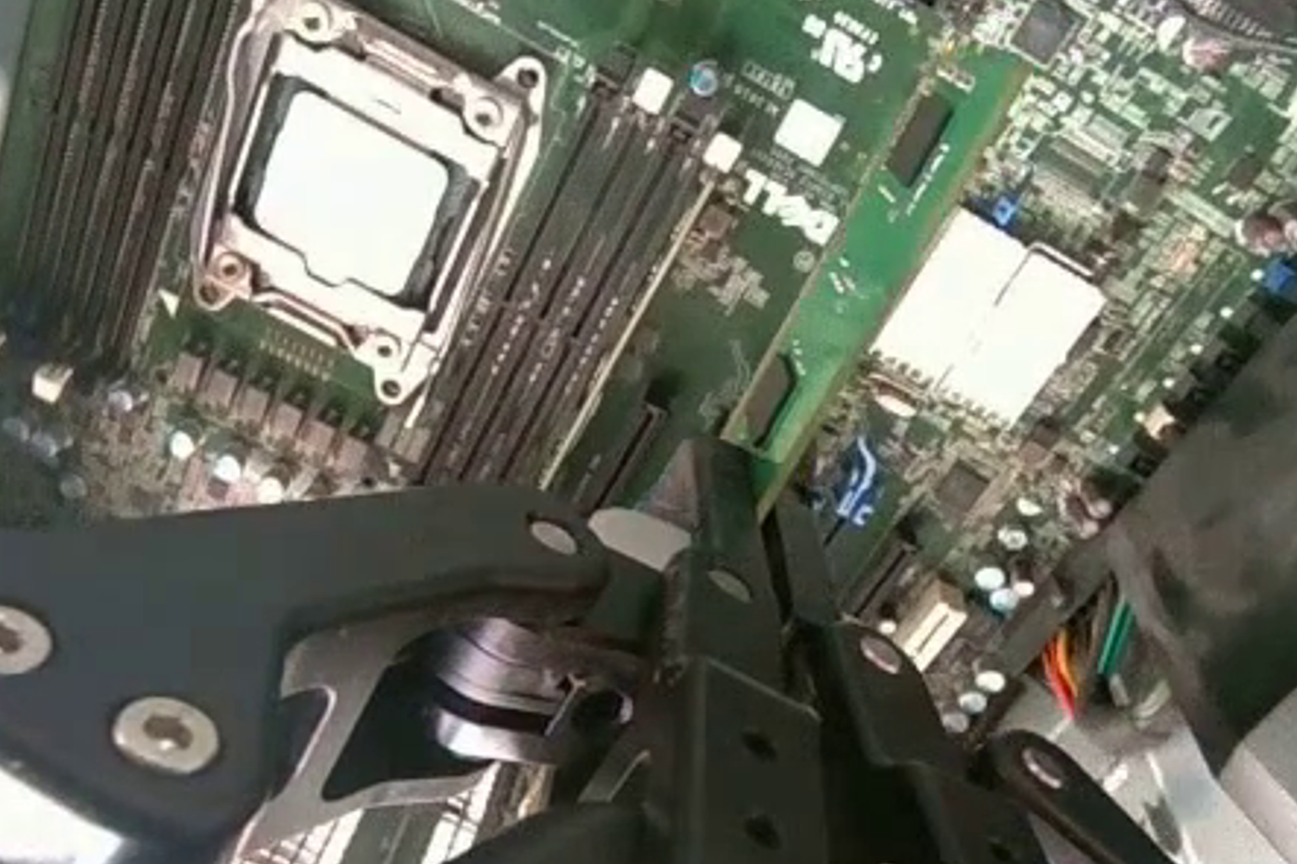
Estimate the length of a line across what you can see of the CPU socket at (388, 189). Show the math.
True size ≈ 7.8 cm
Edge pixels: (222, 103), (500, 248)
Size in the image = √((500 − 222)² + (248 − 103)²) = 314 px
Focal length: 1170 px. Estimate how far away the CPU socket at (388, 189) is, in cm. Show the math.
Distance from the camera = focal length × true size ÷ size in the image = 1170 × 7.8 ÷ 314 = 29.1 cm
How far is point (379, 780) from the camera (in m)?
0.10
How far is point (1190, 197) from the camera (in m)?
0.28
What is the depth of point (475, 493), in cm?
11.8
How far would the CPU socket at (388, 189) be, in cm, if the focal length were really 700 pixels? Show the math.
Distance from the camera = focal length × true size ÷ size in the image = 700 × 7.8 ÷ 314 = 17.4 cm
